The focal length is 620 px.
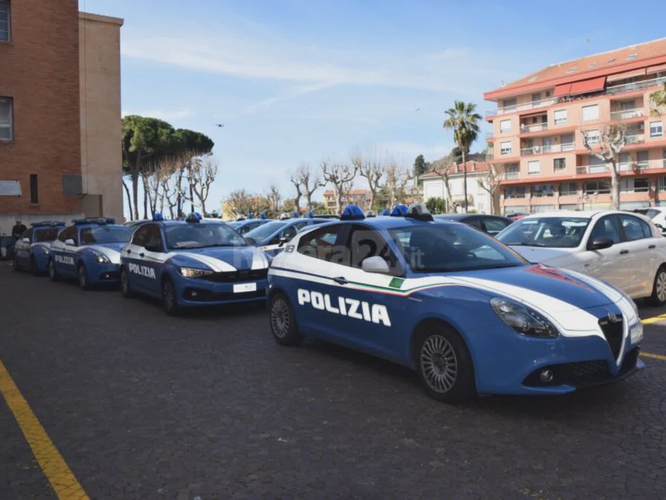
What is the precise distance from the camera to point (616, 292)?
18.2 ft

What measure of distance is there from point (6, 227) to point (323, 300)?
1062 inches

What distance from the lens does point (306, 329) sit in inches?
289

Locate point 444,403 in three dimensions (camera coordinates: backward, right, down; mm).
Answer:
(-5366, 958, 1324)

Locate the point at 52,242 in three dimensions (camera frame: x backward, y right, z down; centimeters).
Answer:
(-1735, -779, -21)

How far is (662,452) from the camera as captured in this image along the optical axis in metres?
4.26

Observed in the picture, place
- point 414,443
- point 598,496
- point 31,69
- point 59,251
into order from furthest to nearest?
point 31,69 > point 59,251 > point 414,443 > point 598,496

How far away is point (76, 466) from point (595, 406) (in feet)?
13.4

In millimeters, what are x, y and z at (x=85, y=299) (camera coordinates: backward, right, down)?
(-12863, -5097, 1026)

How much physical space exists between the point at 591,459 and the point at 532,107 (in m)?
65.2

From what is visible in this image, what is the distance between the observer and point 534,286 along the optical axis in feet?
17.3

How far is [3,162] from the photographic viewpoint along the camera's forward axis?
29482 millimetres

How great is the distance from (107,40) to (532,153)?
43.6 m

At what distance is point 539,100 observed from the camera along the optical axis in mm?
64484

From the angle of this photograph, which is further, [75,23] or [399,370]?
[75,23]

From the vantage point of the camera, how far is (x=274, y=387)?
6.04 m

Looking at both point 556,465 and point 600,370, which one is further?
point 600,370

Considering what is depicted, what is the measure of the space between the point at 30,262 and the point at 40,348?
39.9 feet

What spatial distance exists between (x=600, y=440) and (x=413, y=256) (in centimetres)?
236

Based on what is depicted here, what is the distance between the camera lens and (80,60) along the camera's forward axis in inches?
1317

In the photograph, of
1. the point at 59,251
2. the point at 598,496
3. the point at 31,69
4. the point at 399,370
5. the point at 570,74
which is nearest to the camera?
the point at 598,496

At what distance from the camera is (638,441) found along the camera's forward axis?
446 centimetres

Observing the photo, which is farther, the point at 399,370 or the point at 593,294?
the point at 399,370
